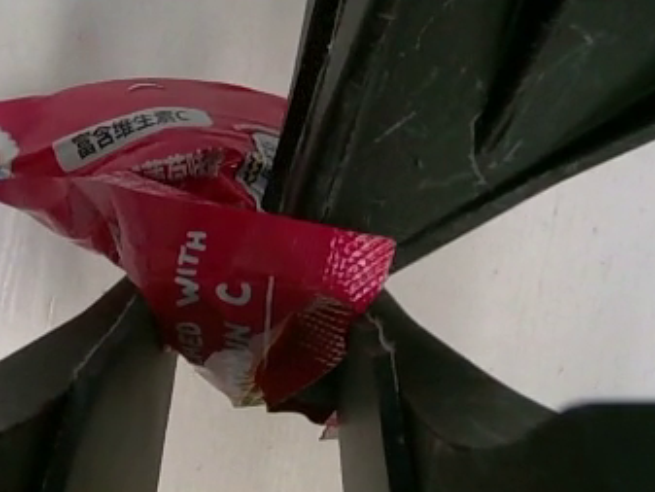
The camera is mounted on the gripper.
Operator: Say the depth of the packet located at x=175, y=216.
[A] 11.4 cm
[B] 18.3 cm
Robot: A
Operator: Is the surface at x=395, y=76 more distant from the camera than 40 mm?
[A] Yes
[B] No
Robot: A
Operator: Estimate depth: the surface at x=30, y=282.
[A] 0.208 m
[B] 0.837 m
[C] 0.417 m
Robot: A
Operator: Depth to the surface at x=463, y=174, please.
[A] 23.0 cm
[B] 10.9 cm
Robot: B
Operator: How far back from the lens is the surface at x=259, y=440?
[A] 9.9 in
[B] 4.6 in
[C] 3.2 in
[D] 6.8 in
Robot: A
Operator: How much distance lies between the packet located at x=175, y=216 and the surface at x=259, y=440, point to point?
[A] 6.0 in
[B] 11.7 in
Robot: A
